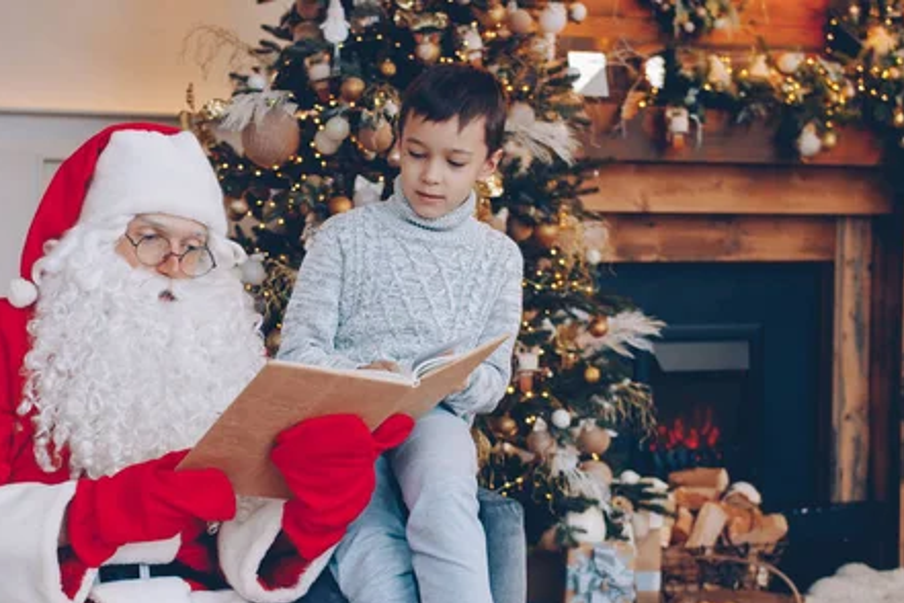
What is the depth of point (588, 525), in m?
3.64
